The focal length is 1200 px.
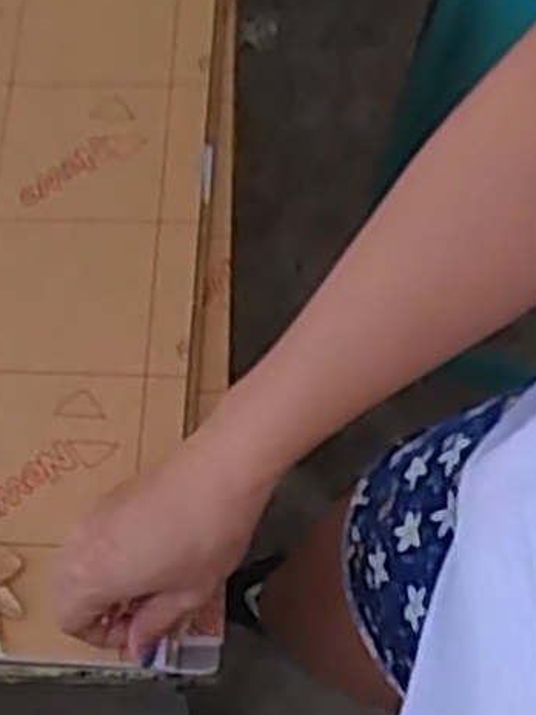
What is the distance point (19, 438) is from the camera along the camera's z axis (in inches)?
25.00

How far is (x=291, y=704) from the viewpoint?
1340 millimetres

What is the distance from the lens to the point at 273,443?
0.503m

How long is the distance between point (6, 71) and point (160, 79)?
99mm

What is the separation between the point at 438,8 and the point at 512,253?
1.987ft

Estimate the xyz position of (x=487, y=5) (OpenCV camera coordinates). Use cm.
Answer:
(16.4, -26.6, 95.4)

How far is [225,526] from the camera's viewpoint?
51.9cm

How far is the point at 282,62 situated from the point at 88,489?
1.311m

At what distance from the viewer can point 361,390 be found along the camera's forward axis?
0.483 meters

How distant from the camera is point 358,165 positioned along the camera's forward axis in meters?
1.695

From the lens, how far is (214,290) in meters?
0.692

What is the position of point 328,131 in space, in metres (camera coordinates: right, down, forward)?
(0.081, -0.310, 1.699)

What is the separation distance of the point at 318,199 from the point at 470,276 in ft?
4.058

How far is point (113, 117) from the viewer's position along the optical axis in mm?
739

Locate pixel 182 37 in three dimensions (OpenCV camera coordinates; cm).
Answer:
(-5.6, -20.3, 77.6)

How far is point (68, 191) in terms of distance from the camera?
715 millimetres
